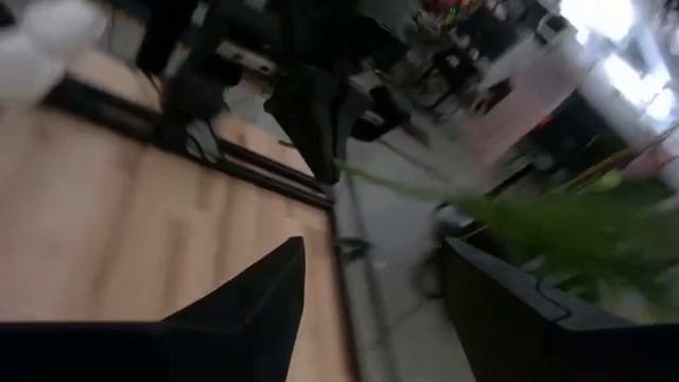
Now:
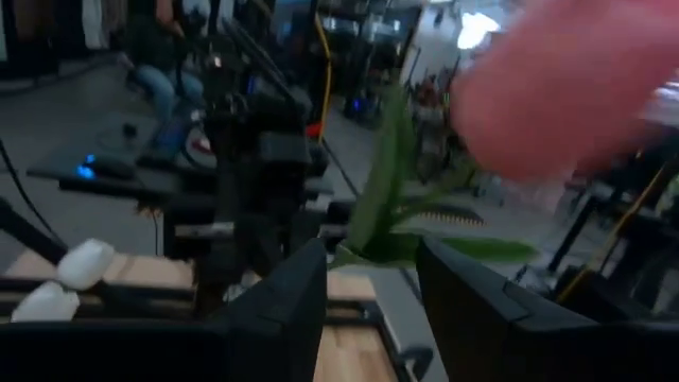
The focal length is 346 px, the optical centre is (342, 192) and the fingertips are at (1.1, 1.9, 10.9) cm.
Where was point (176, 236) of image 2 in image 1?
[217, 51]
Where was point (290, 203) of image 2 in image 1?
[349, 69]
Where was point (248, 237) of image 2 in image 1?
[297, 90]
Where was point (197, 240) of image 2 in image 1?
[233, 65]
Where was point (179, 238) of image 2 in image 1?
[218, 55]
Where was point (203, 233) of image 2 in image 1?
[244, 61]
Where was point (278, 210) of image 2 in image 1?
[339, 75]
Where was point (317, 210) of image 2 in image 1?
[359, 88]
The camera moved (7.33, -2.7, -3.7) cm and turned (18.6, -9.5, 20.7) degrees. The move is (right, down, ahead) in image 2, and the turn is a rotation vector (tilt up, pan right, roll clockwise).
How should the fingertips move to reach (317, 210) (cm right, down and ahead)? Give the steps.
In image 1: (359, 88)
Lens distortion: small
Without the rotation = (359, 88) rotated by (-18.6, 9.5, -20.7) degrees = (397, 191)
Disparity in x = 397 - 317 = 80 px
Pixels from centre = 397 - 342 = 55 px
Depth = (focal length · move right - pixels from centre · move ahead) / disparity = (346 · 7.33 - 55 · (-3.7)) / 80 = (2536.18 - (-203.5)) / 80 = 2739.68 / 80 = 34.2 cm
Right of the camera = (x - centre x) · depth / focal length = (317 - 342) · 34.2 / 346 = -2.5 cm
Down from the camera = (y - centre y) · depth / focal length = (210 - 192) · 34.2 / 346 = 1.8 cm
Offset = (right, down, depth) - fingertips = (-2.5, 1.8, 34.2) - (1.1, 1.9, 10.9) = (-3.6, -0.1, 23.3) cm
Would the fingertips close on that exact spot? no
